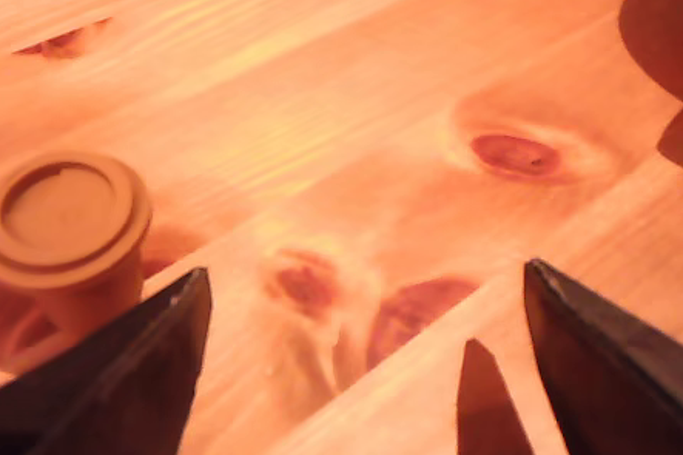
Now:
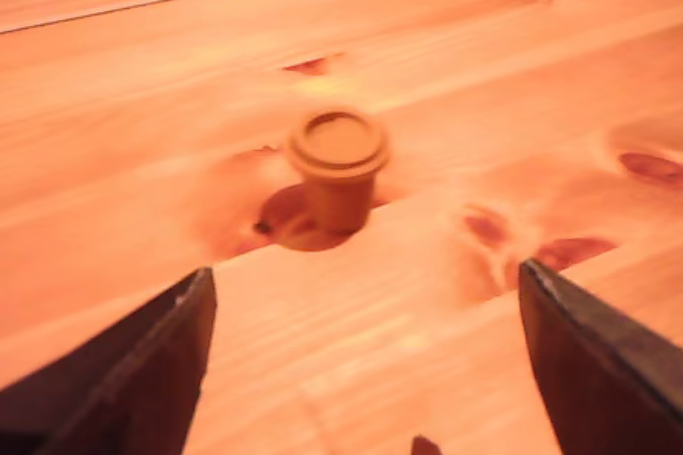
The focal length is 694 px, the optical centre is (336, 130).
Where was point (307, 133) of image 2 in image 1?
[9, 213]
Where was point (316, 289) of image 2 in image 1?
hidden
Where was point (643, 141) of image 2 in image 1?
[500, 115]
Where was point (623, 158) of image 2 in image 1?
[477, 144]
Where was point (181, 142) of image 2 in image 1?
out of view
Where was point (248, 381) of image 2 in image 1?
out of view
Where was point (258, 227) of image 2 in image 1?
out of view
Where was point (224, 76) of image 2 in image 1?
out of view
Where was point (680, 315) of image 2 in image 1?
hidden
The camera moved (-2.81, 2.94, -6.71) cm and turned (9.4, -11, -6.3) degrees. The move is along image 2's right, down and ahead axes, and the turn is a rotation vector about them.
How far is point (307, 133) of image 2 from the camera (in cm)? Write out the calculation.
Same point in image 1: (9, 213)
Lens distortion: small
With the camera's turn undone = (9, 213) rotated by (-9.4, 11, 6.3) degrees = (141, 294)
Disparity in x = 141 - 307 = -166 px
Pixels from centre = 141 - 336 = -195 px
Depth = (focal length · move right - pixels from centre · move ahead) / disparity = (694 · (-2.81) - (-195) · (-6.71)) / (-166) = (-1950.14 - 1308.45) / (-166) = -3258.59 / (-166) = 19.6 cm
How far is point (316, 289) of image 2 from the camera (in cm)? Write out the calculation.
Same point in image 1: hidden, so can't triangulate
Depth ≈ 19.2 cm
